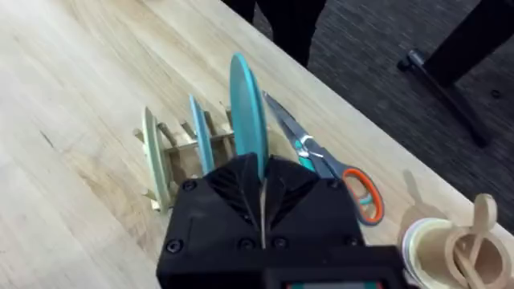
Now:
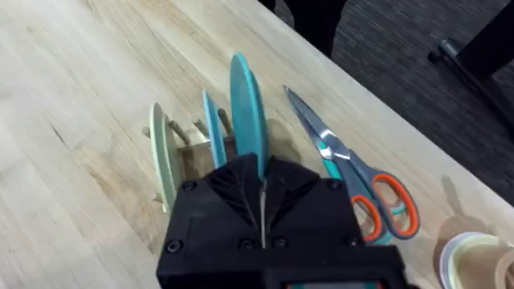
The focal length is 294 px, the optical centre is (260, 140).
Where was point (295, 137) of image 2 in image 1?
[273, 138]
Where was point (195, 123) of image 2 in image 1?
[182, 125]
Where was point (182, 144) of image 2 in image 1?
[169, 145]
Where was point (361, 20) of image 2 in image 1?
[335, 31]
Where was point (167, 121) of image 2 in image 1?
[156, 123]
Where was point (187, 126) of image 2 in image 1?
[173, 128]
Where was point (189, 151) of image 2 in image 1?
[175, 151]
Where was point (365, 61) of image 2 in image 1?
[339, 69]
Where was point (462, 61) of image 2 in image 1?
[428, 70]
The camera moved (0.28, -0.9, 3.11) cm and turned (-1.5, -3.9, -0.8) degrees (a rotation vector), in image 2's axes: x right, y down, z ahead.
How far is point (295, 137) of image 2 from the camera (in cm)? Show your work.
Match in image 1: (273, 138)
Lens distortion: small
With the camera's turn undone = (273, 138) rotated by (1.5, 3.9, 0.8) degrees = (293, 131)
Parallax in y = 131 - 137 = -6 px, too small to triangulate
Depth ~ 35.1 cm
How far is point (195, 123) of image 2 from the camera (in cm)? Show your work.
Match in image 1: (182, 125)
Lens distortion: small
With the camera's turn undone = (182, 125) rotated by (1.5, 3.9, 0.8) degrees = (203, 117)
Parallax in x = 203 - 195 = 8 px, too small to triangulate
Depth ~ 30.0 cm
